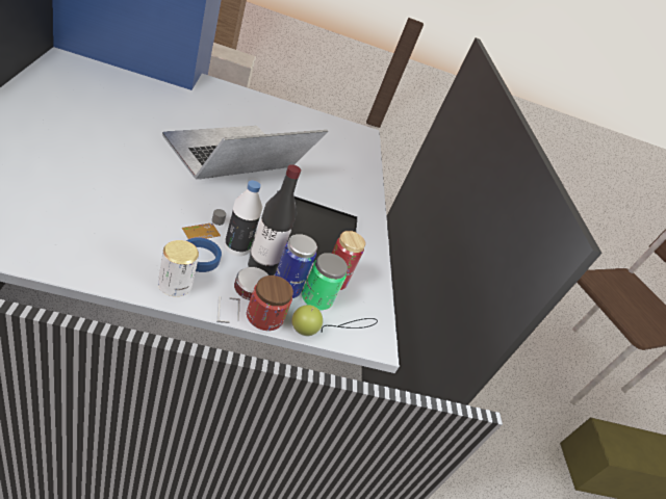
Is the spot at (524, 381) farther from the camera than the jar near (270, 303), or is it the other way around? Answer in JSON. -> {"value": "spot at (524, 381)"}
How far away from the viewer does the bottle near (244, 220) sit? Give it in m. Answer in JSON. -> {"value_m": 1.23}
Please tell me whether the spot at (333, 377) or the spot at (29, 30) is farther from the camera. Answer in JSON. -> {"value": "spot at (29, 30)"}
please estimate depth for the spot at (303, 148)
Give it in m. Answer in JSON. -> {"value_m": 1.58}
